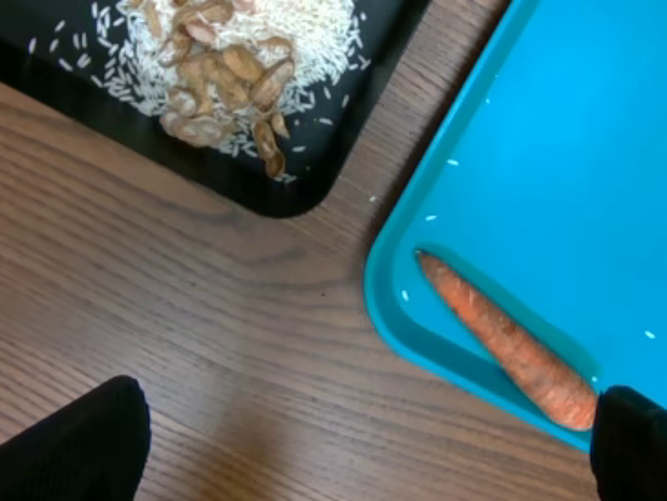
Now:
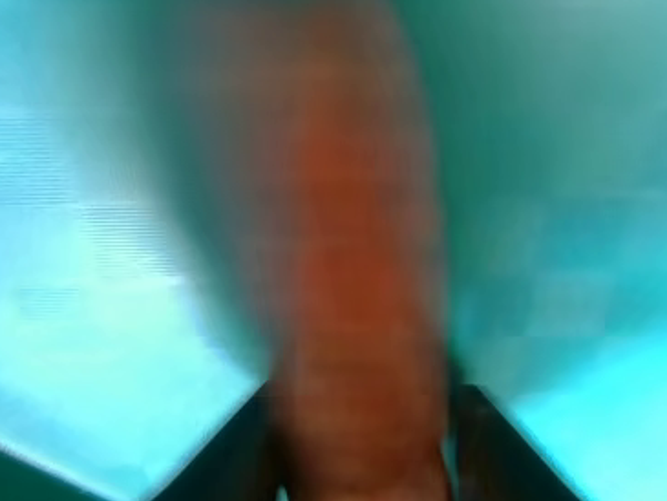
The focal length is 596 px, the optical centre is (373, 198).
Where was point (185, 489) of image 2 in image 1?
on the gripper
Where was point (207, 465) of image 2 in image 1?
on the gripper
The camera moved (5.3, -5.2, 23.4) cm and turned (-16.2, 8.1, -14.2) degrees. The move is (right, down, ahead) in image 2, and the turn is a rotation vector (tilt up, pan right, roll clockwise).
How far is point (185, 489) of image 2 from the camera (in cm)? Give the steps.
Match in image 1: it moves with the camera, so can't triangulate
Depth ≈ 6.1 cm
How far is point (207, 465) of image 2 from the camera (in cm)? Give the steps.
Match in image 1: it moves with the camera, so can't triangulate
Depth ≈ 6.5 cm
